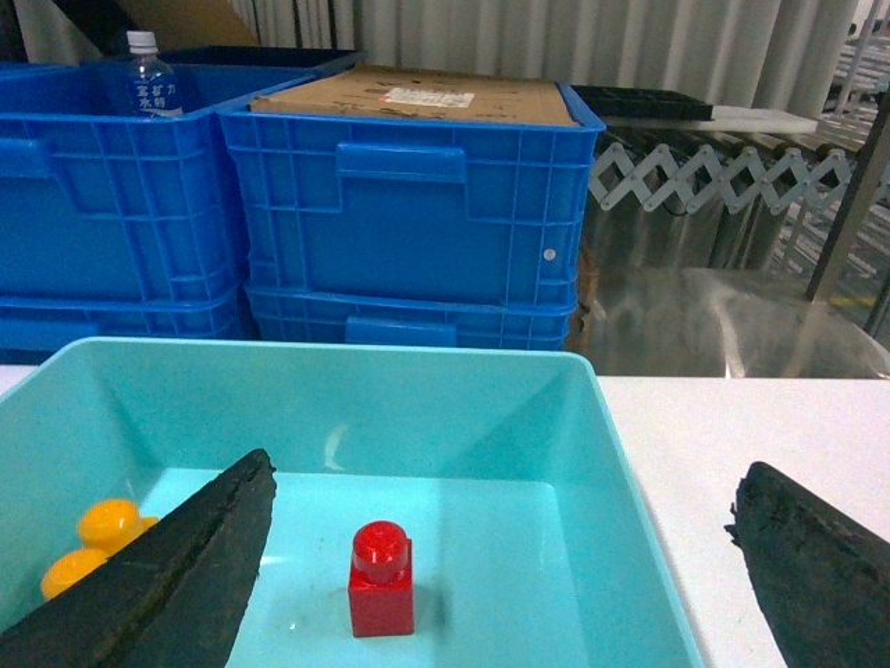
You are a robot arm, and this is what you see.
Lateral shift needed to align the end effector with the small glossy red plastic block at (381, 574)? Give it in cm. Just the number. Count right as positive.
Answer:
-4.6
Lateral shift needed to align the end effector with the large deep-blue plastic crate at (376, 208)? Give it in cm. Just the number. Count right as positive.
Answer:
-8.4
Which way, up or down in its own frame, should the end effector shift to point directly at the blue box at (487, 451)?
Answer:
down
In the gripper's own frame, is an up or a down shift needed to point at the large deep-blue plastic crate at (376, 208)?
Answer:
down
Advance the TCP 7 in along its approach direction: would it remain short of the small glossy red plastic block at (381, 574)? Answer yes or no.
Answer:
No.
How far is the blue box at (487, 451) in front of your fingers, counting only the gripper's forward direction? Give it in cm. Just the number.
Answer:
21.4
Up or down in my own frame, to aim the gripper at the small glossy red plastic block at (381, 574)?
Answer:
down
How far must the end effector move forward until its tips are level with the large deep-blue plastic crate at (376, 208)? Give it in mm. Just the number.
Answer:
398
